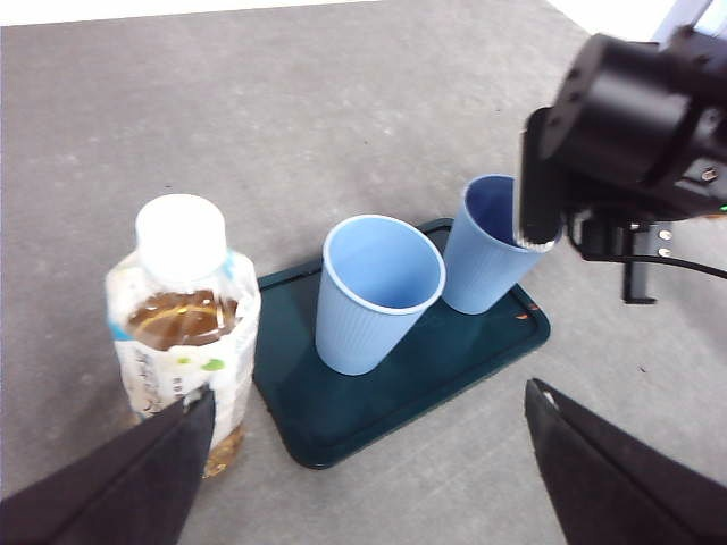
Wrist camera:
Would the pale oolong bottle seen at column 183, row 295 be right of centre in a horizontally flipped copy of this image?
yes
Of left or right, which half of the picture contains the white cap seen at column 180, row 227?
left
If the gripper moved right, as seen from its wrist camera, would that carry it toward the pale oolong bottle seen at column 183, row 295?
no
